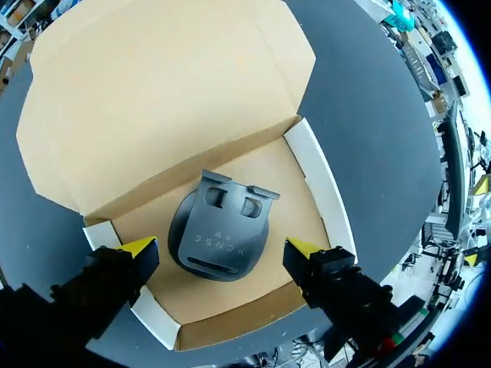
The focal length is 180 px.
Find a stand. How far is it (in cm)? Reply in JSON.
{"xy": [219, 233], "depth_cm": 12.5}
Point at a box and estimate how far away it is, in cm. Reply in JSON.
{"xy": [322, 198], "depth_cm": 13.5}
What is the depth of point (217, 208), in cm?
12.7
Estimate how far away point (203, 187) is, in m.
0.127
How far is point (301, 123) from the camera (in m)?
0.118
